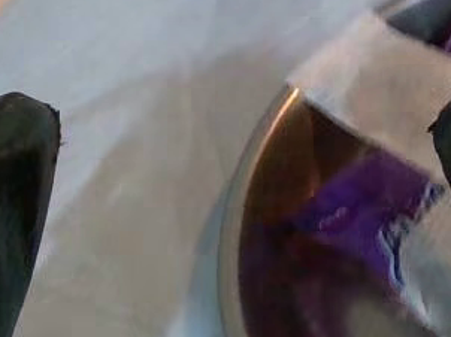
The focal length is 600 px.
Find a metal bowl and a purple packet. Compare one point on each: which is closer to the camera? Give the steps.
Metal bowl: pixel (296, 148), depth: about 17.6 cm
Purple packet: pixel (369, 206), depth: about 14.2 cm
Compare the depths: 14.2 < 17.6
Closer to the camera: purple packet
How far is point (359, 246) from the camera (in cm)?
13.8
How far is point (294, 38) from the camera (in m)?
0.256
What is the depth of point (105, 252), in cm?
22.1
